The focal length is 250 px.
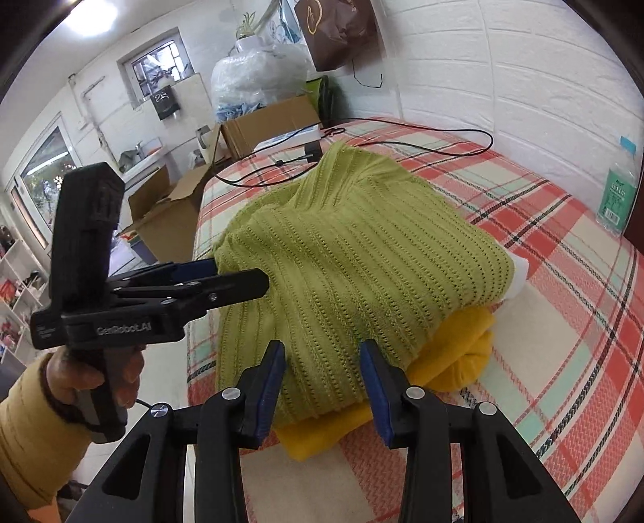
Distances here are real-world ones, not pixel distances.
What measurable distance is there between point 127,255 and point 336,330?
109.67 inches

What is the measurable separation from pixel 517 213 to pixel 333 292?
261 mm

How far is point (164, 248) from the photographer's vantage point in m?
0.87

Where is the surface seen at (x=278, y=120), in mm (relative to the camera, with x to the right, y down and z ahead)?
(-156, -566, 722)

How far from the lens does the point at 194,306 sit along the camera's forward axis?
0.393 feet

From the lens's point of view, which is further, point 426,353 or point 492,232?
point 492,232

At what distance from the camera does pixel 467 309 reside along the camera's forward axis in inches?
5.52

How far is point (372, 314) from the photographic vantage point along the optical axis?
126 mm

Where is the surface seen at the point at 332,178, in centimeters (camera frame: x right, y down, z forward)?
(0.8, -9.4, 20.9)

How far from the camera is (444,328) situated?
0.452 ft

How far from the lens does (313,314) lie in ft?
0.44

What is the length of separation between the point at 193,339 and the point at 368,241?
19.8 centimetres

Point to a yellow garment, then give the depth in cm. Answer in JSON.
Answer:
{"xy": [455, 354], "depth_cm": 12.9}

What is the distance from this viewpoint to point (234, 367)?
0.462ft

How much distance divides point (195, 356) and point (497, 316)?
27.1 centimetres

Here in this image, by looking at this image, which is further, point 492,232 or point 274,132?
point 274,132

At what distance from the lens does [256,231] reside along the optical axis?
170 mm

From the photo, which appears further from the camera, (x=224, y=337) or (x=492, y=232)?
(x=492, y=232)
